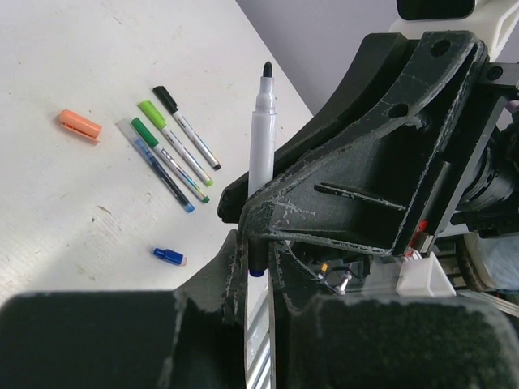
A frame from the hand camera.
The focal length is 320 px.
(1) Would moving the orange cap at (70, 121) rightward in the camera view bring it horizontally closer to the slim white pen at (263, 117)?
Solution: yes
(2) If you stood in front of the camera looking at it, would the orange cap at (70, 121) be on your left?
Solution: no
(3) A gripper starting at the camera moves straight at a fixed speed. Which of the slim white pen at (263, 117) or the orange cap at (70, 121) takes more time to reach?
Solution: the orange cap
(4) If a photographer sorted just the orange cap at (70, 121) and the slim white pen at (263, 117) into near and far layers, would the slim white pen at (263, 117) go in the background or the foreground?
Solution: the foreground
